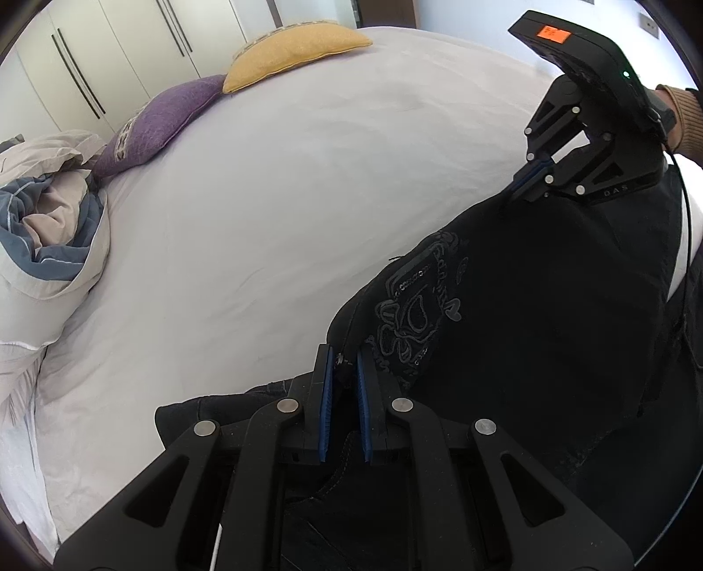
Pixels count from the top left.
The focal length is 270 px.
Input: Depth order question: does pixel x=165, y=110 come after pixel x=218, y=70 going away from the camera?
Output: No
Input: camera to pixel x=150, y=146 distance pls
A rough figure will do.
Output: The estimated depth of pixel x=150, y=146 from the camera is 23 inches.
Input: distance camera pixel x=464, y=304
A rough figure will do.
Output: The z-distance from the camera to pixel x=464, y=304 is 9 inches.
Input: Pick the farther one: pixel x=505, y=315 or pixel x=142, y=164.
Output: Comparing pixel x=142, y=164 and pixel x=505, y=315, the more distant object is pixel x=142, y=164.
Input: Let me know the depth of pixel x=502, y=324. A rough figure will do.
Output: The photo places pixel x=502, y=324 at a depth of 8 inches.
